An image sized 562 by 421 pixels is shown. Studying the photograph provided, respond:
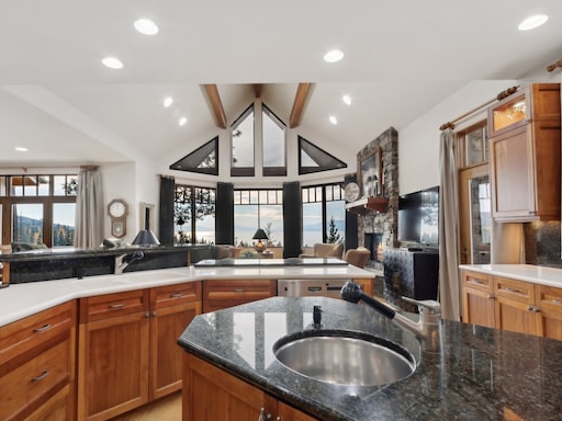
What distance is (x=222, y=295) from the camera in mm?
2225

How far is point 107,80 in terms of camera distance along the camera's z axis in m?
2.61

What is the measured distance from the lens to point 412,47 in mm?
2282

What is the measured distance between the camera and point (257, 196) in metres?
8.35

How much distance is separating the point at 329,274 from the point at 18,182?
7.33 meters

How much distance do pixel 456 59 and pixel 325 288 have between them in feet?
6.96

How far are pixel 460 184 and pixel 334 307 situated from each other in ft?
10.4

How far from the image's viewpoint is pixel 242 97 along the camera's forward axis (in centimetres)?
781

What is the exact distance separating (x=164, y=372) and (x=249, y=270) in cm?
100

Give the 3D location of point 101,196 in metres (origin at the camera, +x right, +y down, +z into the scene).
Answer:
(-3.83, -0.29, 5.86)

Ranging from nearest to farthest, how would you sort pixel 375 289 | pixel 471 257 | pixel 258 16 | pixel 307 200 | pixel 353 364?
pixel 353 364
pixel 258 16
pixel 471 257
pixel 375 289
pixel 307 200

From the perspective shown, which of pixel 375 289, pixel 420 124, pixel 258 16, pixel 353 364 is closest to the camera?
pixel 353 364

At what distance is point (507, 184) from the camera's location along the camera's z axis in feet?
8.43

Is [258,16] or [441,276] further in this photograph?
[441,276]

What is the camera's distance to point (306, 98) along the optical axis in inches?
250

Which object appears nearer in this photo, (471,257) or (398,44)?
(398,44)

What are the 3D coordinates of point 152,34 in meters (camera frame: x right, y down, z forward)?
(-0.92, -1.24, 1.99)

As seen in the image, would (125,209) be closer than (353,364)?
No

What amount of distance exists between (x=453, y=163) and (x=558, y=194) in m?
1.36

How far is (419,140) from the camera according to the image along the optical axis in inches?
183

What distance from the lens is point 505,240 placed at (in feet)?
9.16

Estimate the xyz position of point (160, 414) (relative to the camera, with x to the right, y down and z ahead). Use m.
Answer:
(-0.81, 1.38, 1.86)

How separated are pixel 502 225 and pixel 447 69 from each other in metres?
1.48
